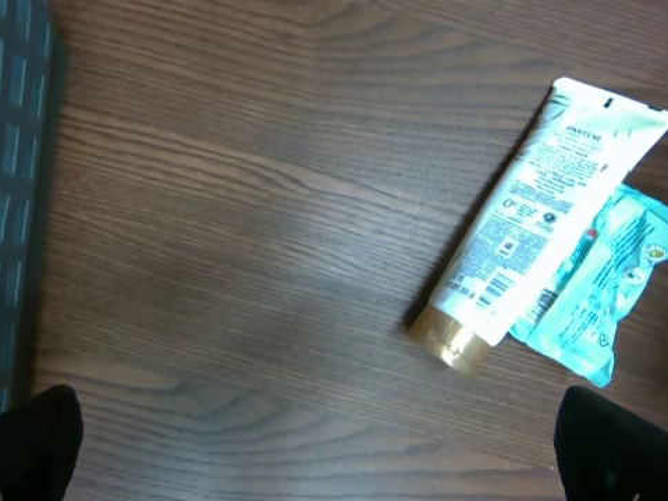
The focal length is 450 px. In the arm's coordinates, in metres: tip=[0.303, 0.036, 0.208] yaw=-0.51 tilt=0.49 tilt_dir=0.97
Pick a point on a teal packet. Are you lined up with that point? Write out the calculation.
Teal packet: pixel (638, 234)
Going straight down, the gripper lands at: (293, 311)
Error right in the image ≈ 0.215 m
Error up in the image ≈ 0.054 m
Image right, in the arm's axes = (cos(yaw), sin(yaw)) = (cos(-0.51), sin(-0.51)) = (0.873, -0.488)
Image up, in the arm's axes = (-sin(yaw), cos(yaw)) = (0.488, 0.873)
Move = error right · image right + error up · image up = 0.215 · (0.873, -0.488) + 0.054 · (0.488, 0.873) = (0.214, -0.058) m
New position = tip + move = (0.303, 0.036) + (0.214, -0.058) = (0.517, -0.022) m
Distance to move = √(0.214² + (-0.058)²) = 0.222 m
Lined up (within 0.02 m)? 0.222 ≥ 0.02, so no
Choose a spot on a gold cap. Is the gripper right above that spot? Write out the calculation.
Gold cap: pixel (440, 333)
Going straight down, the gripper lands at: (293, 311)
Error right in the image ≈ 0.089 m
Error up in the image ≈ -0.010 m
Image right, in the arm's axes = (cos(yaw), sin(yaw)) = (cos(-0.51), sin(-0.51)) = (0.873, -0.488)
Image up, in the arm's axes = (-sin(yaw), cos(yaw)) = (0.488, 0.873)
Move = error right · image right + error up · image up = 0.089 · (0.873, -0.488) + (-0.010) · (0.488, 0.873) = (0.073, -0.052) m
New position = tip + move = (0.303, 0.036) + (0.073, -0.052) = (0.376, -0.016) m
Distance to move = √(0.073² + (-0.052)²) = 0.090 m
Lined up (within 0.02 m)? 0.090 ≥ 0.02, so no
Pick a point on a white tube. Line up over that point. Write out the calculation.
White tube: pixel (597, 131)
Going straight down, the gripper lands at: (293, 311)
Error right in the image ≈ 0.193 m
Error up in the image ≈ 0.120 m
Image right, in the arm's axes = (cos(yaw), sin(yaw)) = (cos(-0.51), sin(-0.51)) = (0.873, -0.488)
Image up, in the arm's axes = (-sin(yaw), cos(yaw)) = (0.488, 0.873)
Move = error right · image right + error up · image up = 0.193 · (0.873, -0.488) + 0.120 · (0.488, 0.873) = (0.227, 0.011) m
New position = tip + move = (0.303, 0.036) + (0.227, 0.011) = (0.530, 0.047) m
Distance to move = √(0.227² + 0.011²) = 0.227 m
Lined up before the move (within 0.02 m)? 0.227 ≥ 0.02, so no
